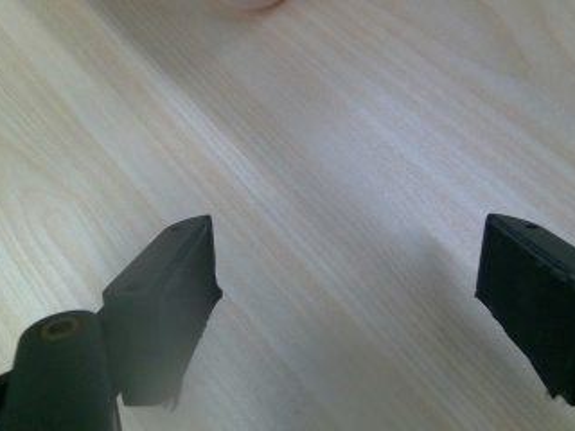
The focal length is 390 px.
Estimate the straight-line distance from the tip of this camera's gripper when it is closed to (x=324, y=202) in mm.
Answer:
32

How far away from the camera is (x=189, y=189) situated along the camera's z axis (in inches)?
5.99

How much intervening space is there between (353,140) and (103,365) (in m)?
0.11

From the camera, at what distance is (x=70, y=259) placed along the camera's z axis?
15.9 cm

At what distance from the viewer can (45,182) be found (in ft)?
0.54

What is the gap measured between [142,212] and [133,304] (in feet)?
0.31

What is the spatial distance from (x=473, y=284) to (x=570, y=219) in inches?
1.54

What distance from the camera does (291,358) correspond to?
0.14 metres

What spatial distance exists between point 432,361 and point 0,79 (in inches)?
8.20

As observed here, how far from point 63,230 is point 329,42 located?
0.421 ft

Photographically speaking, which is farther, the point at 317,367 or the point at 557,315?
the point at 317,367

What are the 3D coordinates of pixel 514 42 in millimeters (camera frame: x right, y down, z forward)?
(82, -62, 134)

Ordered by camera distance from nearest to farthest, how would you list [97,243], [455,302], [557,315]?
[557,315] → [455,302] → [97,243]

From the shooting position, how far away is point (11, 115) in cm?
17.2

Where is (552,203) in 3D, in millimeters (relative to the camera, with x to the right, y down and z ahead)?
(90, -4, 126)

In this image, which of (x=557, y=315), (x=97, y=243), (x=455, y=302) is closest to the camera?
(x=557, y=315)

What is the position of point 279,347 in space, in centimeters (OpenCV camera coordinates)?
(-0.3, 4.7, 13.8)

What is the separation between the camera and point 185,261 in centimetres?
8.2

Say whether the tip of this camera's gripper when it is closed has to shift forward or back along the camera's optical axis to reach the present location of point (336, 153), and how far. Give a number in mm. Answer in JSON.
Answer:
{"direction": "forward", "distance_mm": 31}

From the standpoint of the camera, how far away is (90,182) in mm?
161

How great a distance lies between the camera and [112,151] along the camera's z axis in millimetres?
161

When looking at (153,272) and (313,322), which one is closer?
(153,272)

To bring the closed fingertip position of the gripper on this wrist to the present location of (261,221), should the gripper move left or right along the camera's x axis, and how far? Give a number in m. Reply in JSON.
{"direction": "left", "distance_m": 0.025}

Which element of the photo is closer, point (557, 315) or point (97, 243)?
point (557, 315)

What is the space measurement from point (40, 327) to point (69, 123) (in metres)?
0.12

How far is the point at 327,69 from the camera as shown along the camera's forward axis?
0.15 meters

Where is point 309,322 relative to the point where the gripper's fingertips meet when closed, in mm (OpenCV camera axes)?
(-8, 31, 26)
